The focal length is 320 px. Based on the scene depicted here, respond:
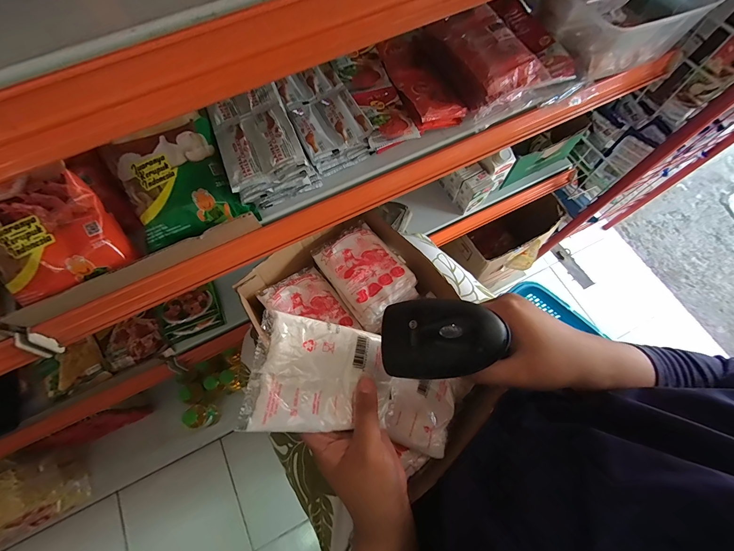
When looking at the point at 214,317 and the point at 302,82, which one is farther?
the point at 214,317

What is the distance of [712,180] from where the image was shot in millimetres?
1408

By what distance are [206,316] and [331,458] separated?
1.335 ft

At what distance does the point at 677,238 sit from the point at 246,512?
6.106ft

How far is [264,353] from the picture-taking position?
25.0cm

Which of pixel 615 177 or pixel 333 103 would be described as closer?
pixel 333 103

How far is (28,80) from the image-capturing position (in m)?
0.165

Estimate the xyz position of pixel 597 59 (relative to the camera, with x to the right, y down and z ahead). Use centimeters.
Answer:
(28.9, -27.1, 39.7)

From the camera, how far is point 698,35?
0.436m

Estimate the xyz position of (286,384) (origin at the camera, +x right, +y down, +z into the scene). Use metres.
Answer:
(-0.064, 0.086, 0.251)

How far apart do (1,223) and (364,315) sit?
0.343 m

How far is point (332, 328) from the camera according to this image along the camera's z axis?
0.278 m

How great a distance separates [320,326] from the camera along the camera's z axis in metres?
0.274

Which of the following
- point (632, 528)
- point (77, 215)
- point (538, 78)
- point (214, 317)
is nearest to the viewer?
point (632, 528)

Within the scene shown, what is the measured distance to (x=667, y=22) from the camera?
0.365 metres

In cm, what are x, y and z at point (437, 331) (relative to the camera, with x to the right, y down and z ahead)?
(5.2, 4.2, 23.5)

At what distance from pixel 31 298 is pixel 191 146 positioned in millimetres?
209

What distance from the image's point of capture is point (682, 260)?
4.195 feet

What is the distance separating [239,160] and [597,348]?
14.27 inches

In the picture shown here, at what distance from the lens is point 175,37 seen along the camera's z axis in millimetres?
178

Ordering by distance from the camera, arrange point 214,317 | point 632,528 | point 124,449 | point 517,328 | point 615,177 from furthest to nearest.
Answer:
point 124,449 → point 615,177 → point 214,317 → point 517,328 → point 632,528

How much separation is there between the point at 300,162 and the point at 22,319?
1.025 feet

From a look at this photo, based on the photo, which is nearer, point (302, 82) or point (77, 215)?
point (77, 215)
